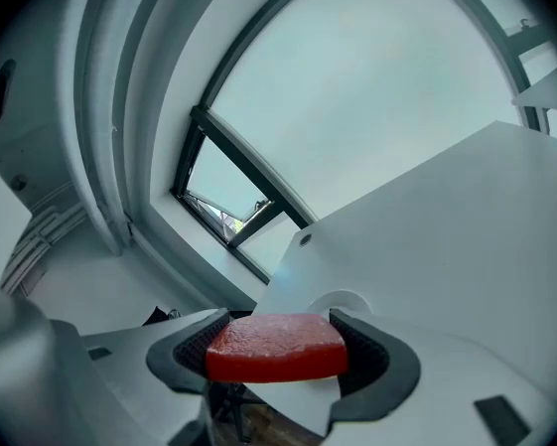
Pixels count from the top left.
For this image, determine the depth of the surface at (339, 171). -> 0.828 m.
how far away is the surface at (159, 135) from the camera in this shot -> 0.754 m.
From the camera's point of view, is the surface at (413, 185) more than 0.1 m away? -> Yep.
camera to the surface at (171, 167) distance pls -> 1.141 m.
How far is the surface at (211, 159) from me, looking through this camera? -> 1.153 m.
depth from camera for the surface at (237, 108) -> 0.822 m.
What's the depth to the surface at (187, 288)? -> 1.620 m.
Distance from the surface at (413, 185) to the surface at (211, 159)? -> 1.310 m.
